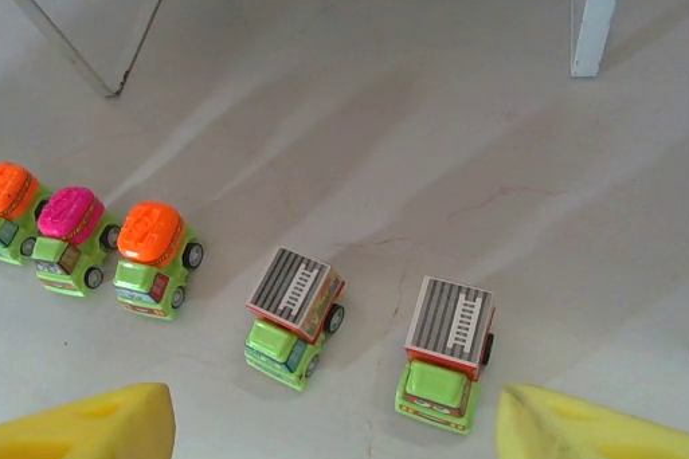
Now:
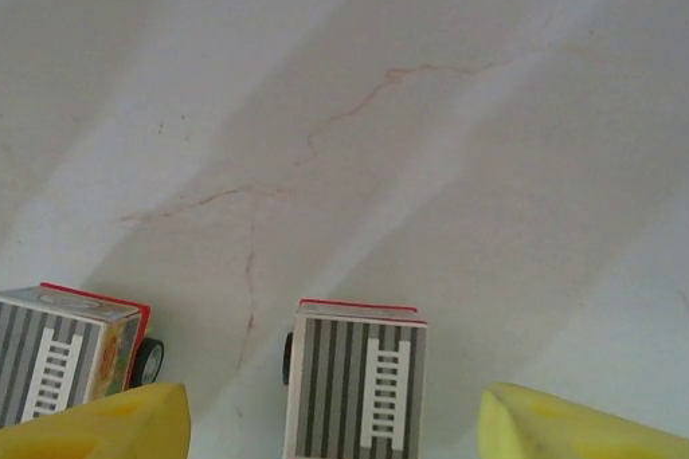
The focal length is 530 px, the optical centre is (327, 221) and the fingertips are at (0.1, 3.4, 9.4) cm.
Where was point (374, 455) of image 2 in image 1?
[453, 353]
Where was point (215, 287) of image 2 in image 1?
[380, 288]
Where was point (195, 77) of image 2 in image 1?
[390, 179]
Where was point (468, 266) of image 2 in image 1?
[533, 302]
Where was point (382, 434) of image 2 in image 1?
[459, 342]
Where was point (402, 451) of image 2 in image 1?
[468, 353]
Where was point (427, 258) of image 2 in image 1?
[508, 294]
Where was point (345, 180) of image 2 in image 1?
[465, 243]
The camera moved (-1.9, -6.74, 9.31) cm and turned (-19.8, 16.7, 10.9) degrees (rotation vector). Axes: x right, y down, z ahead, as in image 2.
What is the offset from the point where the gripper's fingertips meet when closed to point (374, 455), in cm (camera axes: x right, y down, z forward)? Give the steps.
Match in image 1: (453, 353)
Lens distortion: small
With the camera's turn undone = (453, 353) rotated by (19.8, -16.7, -10.9) degrees = (299, 155)
Shift in y = 155 − 455 = -300 px
Pixels from centre = 155 − 221 = -66 px
Depth = (focal length × move down − pixels from centre × move ahead) ÷ shift = (530 × (-6.74) − (-66) × 9.31) ÷ (-300) = (-3572.2 − (-614.46)) ÷ (-300) = -2957.74 ÷ (-300) = 9.9 cm
Right of the camera = (x − centre x) × depth ÷ focal length = (374 − 327) × 9.9 ÷ 530 = 0.9 cm
Down from the camera = (y − centre y) × depth ÷ focal length = (455 − 221) × 9.9 ÷ 530 = 4.4 cm
From the fingertips = (right, down, depth) − fingertips = (0.9, 4.4, 9.9) − (0.1, 3.4, 9.4) = (0.8, 1.0, 0.5) cm
Between the fingers? maybe
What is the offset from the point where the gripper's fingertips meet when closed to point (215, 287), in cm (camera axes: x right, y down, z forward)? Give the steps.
Match in image 1: (380, 288)
Lens distortion: small
With the camera's turn undone = (380, 288) rotated by (19.8, -16.7, -10.9) degrees = (217, 106)
Shift in y = 106 − 287 = -181 px
Pixels from centre = 106 − 221 = -115 px
Depth = (focal length × move down − pixels from centre × move ahead) ÷ shift = (530 × (-6.74) − (-115) × 9.31) ÷ (-181) = (-3572.2 − (-1070.65)) ÷ (-181) = -2501.55 ÷ (-181) = 13.8 cm
Right of the camera = (x − centre x) × depth ÷ focal length = (215 − 327) × 13.8 ÷ 530 = -2.9 cm
Down from the camera = (y − centre y) × depth ÷ focal length = (287 − 221) × 13.8 ÷ 530 = 1.7 cm
From the fingertips = (right, down, depth) − fingertips = (-2.9, 1.7, 13.8) − (0.1, 3.4, 9.4) = (-3.0, -1.7, 4.4) cm
Between the fingers? no
